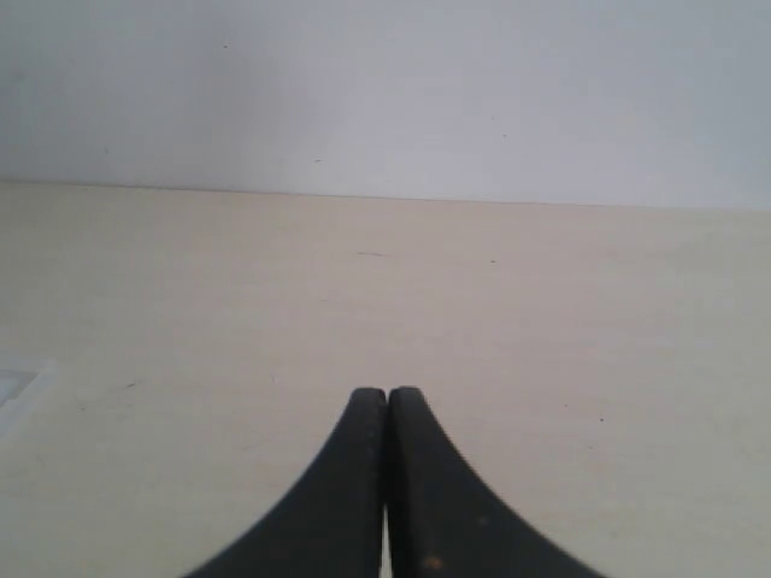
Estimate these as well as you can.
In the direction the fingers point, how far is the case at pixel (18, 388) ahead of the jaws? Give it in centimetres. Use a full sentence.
Along the tool axis, the case at pixel (18, 388) sits beyond the tool tip by 26cm.
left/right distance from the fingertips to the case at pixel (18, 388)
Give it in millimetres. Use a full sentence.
Measured left/right from the fingertips, the case at pixel (18, 388) sits 247mm left.
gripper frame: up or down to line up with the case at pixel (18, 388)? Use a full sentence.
In the gripper's own frame, the vertical direction toward the case at pixel (18, 388) is down.
